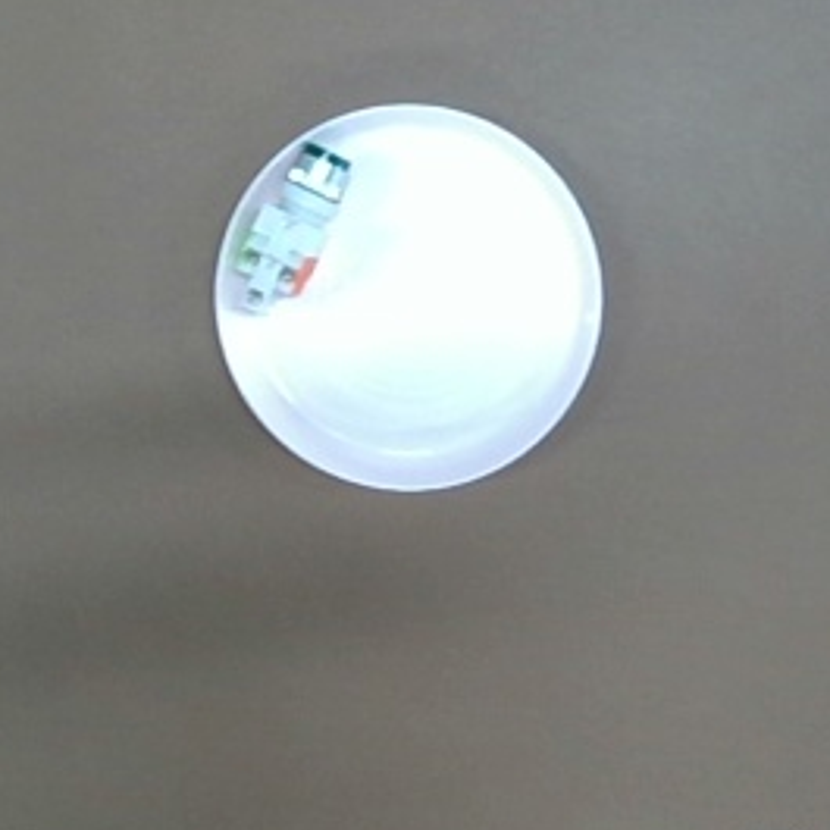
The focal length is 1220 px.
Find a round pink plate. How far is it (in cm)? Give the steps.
Location: (465, 342)
Opposite edges: (408, 104), (408, 493)
Apparent size = 493 - 104 = 389 px
Actual size ≈ 18.7 cm
Depth = focal length × actual size / apparent size = 1220 × 18.7 / 389 = 58.6 cm
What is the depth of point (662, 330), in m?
0.599
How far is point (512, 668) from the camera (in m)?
0.624
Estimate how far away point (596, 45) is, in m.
0.578
